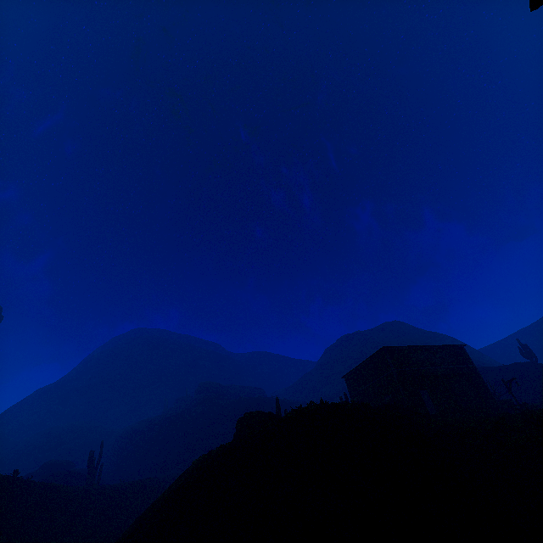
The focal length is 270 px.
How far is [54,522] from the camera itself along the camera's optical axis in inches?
866

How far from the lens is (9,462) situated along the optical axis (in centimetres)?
4978

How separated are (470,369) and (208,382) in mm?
51685

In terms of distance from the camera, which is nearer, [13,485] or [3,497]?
[3,497]

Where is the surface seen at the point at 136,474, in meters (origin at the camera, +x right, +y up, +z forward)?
(-20.89, -31.36, 41.91)

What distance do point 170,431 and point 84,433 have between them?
2357cm

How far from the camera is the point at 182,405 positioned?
58844 millimetres

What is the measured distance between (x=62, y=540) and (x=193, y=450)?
2380cm

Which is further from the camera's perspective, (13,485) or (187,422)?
(187,422)

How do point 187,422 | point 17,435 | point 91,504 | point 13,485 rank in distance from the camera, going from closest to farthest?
point 13,485 → point 91,504 → point 187,422 → point 17,435

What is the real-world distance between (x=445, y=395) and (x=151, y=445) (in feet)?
153

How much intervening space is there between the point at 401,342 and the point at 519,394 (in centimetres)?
2727

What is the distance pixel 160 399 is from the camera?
77.1 m

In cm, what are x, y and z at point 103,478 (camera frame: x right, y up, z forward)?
(-2731, -3367, 4425)

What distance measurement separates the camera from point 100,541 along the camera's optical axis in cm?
2183

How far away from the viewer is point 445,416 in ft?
64.1

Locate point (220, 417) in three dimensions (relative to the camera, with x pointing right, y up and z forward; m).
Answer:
(-9.12, -26.01, 48.25)

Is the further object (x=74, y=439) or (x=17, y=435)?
(x=17, y=435)

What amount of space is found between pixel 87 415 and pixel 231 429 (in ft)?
170

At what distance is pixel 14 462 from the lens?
49.6 m

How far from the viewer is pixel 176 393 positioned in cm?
7912

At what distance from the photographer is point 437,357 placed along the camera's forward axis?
2664cm

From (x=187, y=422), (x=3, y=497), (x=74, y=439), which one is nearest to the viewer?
(x=3, y=497)
